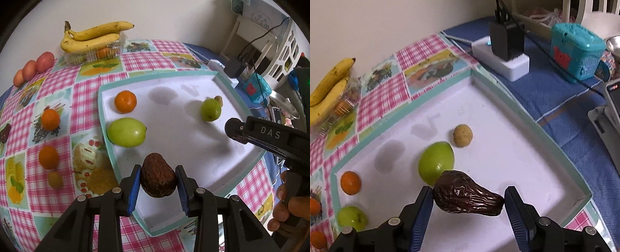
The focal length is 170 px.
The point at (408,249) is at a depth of 5.4 centimeters.
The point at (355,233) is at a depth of 5.6 centimeters.
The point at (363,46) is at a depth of 36.5 centimeters.
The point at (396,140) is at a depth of 23.9 centimeters.
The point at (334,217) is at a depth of 19.2 centimeters.
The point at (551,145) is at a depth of 16.1 centimeters.
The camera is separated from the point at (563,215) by 13.4 centimeters.
